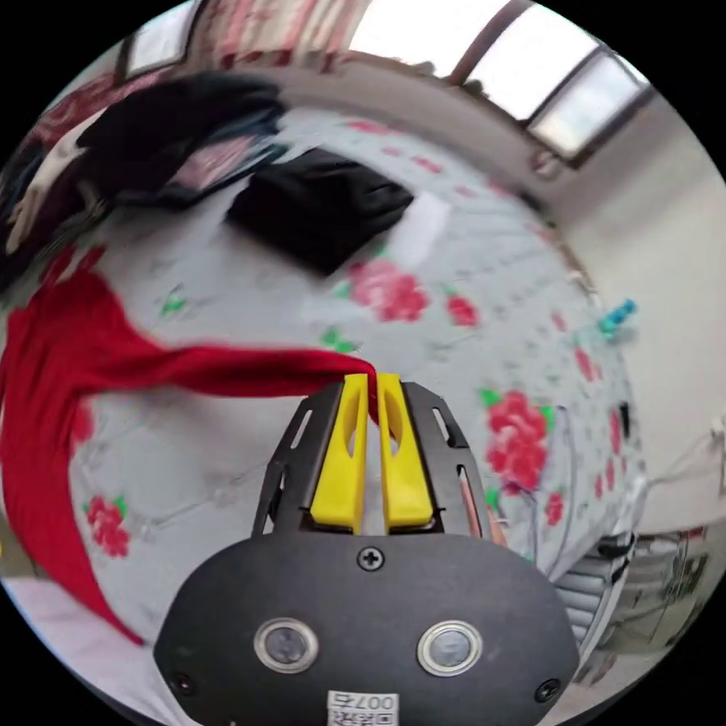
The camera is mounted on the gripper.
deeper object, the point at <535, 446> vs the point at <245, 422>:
the point at <535, 446>
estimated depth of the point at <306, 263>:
332mm
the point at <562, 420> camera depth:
411mm
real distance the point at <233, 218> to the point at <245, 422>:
332mm
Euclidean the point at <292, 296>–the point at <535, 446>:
512mm
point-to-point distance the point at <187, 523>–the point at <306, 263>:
389mm
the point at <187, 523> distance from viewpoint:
177mm
